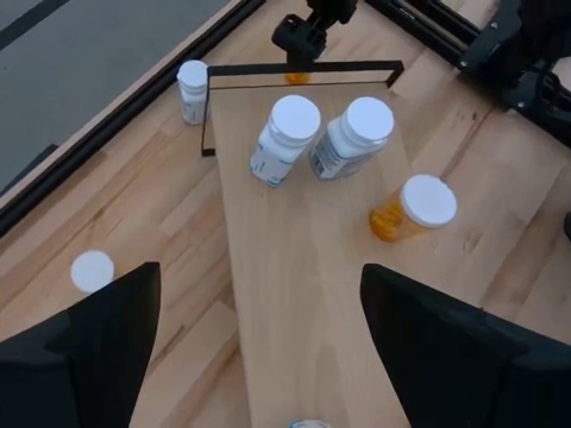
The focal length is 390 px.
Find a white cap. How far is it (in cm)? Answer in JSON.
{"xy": [427, 197], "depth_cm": 30.7}
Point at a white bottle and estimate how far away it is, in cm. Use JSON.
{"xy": [290, 131], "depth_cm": 29.7}
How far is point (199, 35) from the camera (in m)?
0.576
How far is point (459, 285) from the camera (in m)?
0.516
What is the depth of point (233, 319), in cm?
47.4
